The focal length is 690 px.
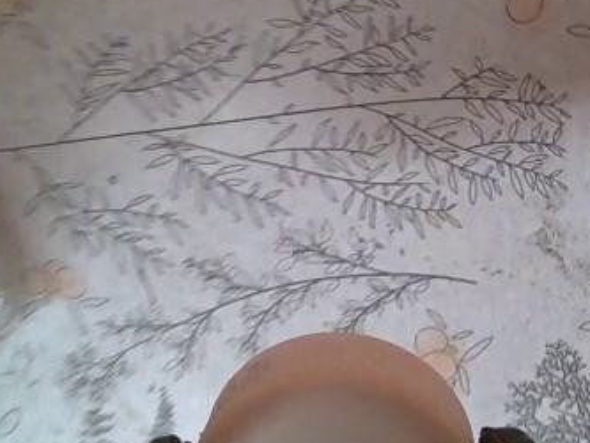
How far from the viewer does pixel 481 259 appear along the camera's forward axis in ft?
0.58

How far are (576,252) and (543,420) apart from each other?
4.7cm

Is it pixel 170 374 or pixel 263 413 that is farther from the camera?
pixel 170 374

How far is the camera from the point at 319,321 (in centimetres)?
18.6

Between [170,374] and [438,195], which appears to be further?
[170,374]

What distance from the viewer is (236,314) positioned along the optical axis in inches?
7.46

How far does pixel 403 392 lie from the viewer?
8.6 centimetres

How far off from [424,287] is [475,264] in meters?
0.01

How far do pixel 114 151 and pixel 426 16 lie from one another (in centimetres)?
8.8

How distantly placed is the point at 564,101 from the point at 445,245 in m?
0.05

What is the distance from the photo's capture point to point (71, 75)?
18.4 centimetres

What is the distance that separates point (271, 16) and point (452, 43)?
4.5cm

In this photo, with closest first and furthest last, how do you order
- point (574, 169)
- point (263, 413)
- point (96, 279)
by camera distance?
1. point (263, 413)
2. point (574, 169)
3. point (96, 279)

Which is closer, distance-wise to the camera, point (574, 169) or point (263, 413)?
point (263, 413)

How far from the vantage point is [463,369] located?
182mm

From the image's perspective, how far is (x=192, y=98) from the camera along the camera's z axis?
180 millimetres

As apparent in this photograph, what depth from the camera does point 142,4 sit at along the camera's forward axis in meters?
0.18

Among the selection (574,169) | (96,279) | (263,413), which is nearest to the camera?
(263,413)

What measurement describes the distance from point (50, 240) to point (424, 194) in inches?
4.06

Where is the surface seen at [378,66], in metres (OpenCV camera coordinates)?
(0.021, -0.038, 0.171)

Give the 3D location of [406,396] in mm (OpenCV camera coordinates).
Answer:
(14, 22, 86)

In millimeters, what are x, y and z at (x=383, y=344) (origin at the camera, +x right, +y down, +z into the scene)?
(12, 17, 95)

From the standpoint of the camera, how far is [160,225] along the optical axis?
0.19 meters
